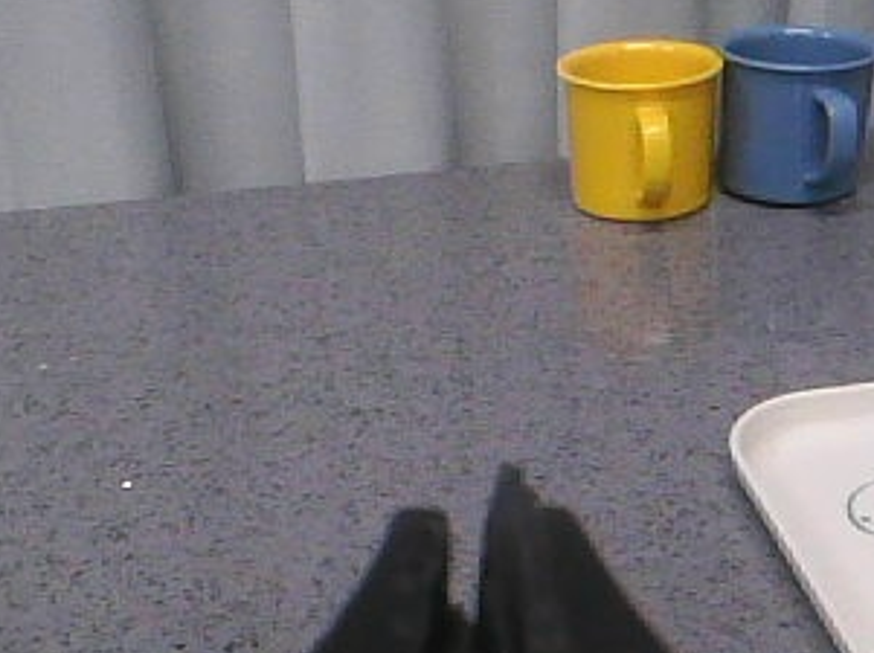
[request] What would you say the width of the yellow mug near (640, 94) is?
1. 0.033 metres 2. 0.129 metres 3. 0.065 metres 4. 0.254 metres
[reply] 3. 0.065 metres
